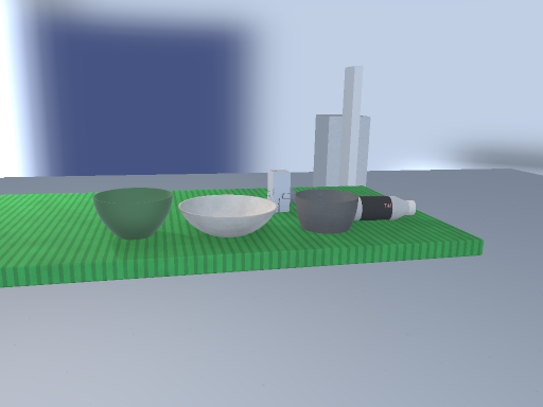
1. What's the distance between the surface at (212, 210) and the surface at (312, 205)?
19.9 centimetres
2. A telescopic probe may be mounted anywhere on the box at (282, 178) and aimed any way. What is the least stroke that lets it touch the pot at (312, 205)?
6.8 centimetres
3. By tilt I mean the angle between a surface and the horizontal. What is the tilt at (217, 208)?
50 degrees
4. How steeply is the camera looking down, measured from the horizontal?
13 degrees
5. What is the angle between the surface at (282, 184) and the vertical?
0 degrees
